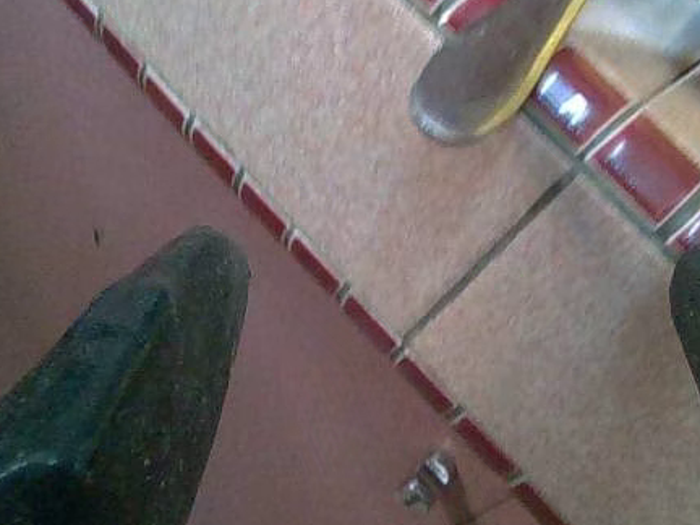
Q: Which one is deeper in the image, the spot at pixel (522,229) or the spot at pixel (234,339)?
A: For the spot at pixel (234,339) versus the spot at pixel (522,229), the deeper object is the spot at pixel (522,229).
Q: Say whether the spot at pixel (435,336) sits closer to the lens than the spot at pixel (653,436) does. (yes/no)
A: no
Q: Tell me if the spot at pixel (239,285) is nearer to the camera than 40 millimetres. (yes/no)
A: no
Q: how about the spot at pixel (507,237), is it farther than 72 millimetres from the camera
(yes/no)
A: yes
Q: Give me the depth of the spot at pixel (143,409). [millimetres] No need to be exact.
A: By my estimate, the spot at pixel (143,409) is 67 millimetres from the camera.
